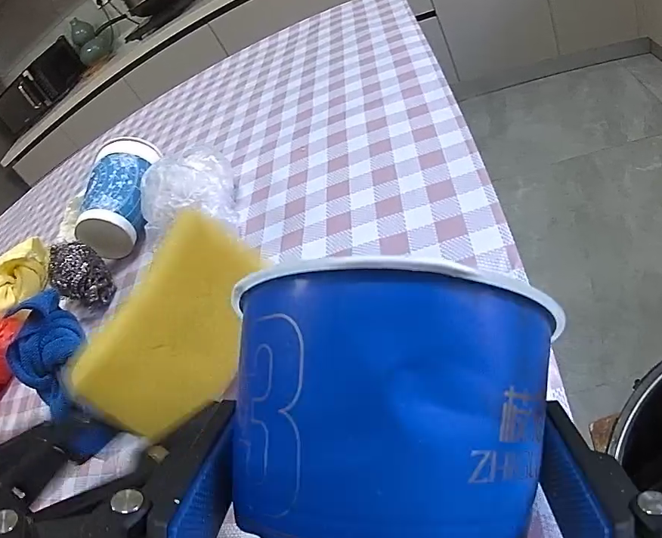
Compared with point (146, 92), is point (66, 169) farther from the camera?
nope
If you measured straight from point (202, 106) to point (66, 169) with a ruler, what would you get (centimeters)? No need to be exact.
33 centimeters
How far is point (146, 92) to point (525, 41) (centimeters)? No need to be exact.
155 centimeters
